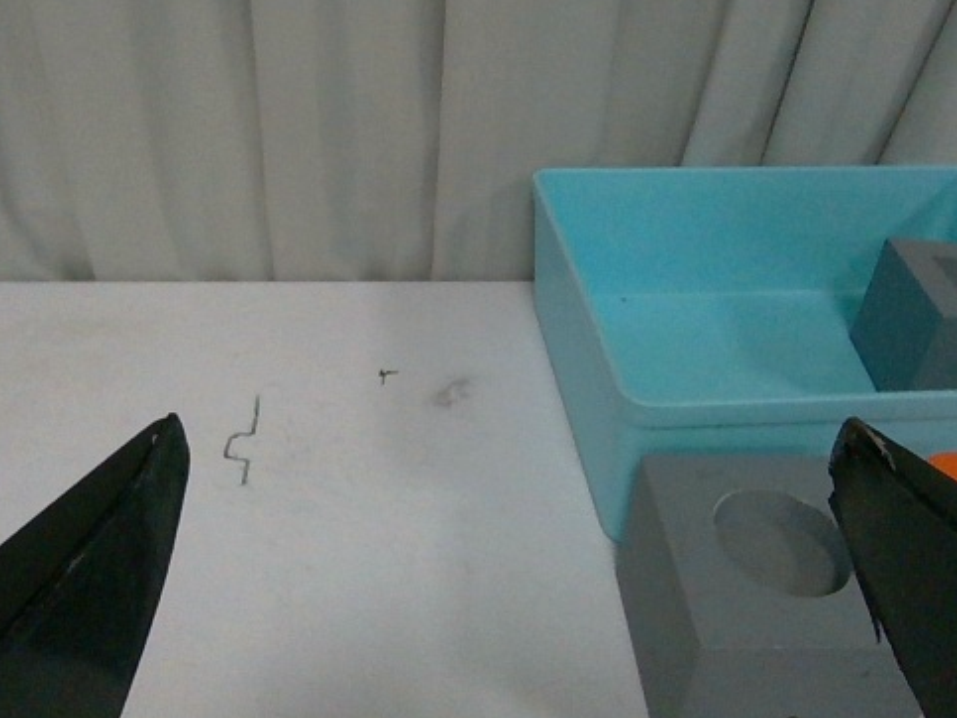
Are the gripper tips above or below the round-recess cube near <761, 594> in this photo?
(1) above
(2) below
(1) above

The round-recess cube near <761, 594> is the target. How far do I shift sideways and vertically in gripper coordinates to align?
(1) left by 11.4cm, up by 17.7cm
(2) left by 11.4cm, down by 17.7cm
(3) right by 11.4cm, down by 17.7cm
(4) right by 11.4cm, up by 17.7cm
(3) right by 11.4cm, down by 17.7cm

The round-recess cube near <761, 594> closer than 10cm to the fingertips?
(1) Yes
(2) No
(2) No

